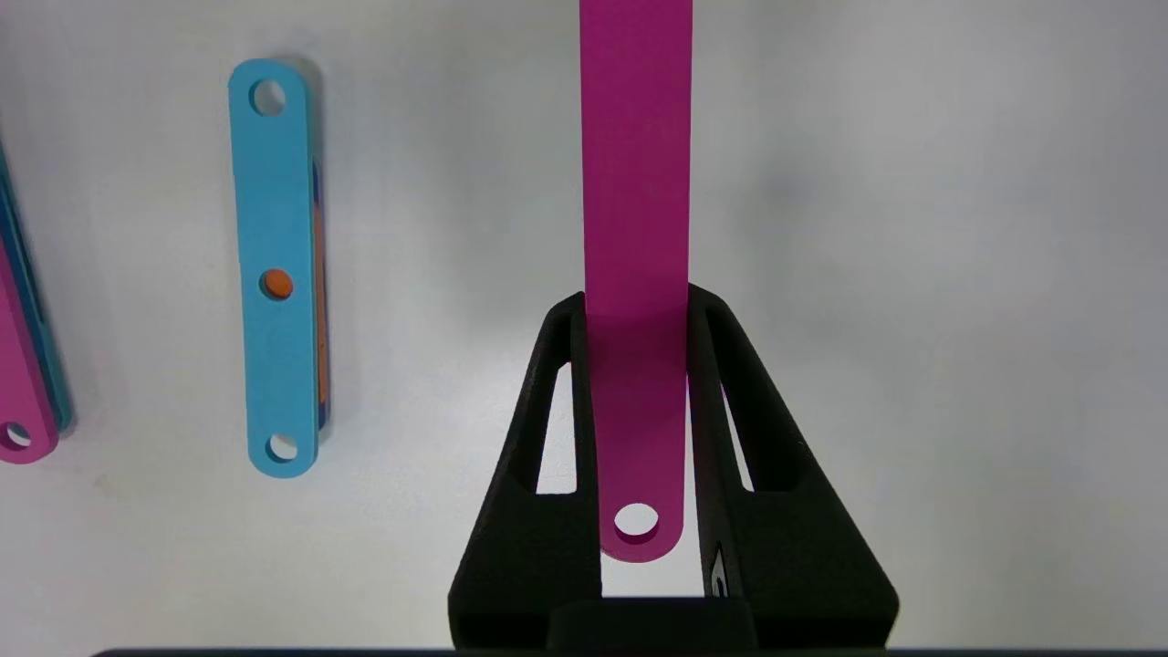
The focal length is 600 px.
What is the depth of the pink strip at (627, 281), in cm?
11.9
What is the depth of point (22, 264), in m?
0.171
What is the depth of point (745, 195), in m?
0.182
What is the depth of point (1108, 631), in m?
0.229
